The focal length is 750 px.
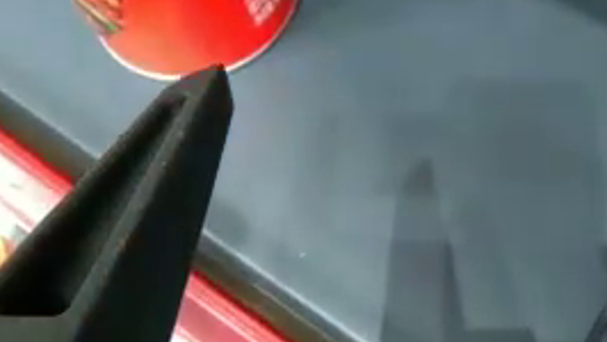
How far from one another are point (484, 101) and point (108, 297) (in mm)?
173

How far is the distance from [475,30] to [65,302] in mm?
189

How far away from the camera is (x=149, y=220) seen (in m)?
0.096

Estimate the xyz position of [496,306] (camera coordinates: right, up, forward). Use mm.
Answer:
(55, -39, 209)

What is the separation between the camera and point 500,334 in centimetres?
20.6

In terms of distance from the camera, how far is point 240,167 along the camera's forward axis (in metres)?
0.246

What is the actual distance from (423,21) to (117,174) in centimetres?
17.3

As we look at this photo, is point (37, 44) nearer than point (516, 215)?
No

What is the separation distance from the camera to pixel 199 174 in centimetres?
11.4

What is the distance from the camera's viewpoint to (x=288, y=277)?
22.7 cm

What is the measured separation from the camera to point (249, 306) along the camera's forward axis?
231 mm

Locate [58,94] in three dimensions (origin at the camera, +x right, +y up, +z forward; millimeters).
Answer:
(-80, 27, 274)

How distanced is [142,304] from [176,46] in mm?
157

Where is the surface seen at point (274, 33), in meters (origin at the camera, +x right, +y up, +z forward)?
(-0.009, 0.047, 0.258)

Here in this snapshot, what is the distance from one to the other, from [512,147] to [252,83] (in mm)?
90

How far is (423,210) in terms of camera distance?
22.6cm

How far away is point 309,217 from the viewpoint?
23.3 centimetres

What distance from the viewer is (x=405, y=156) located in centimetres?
23.5
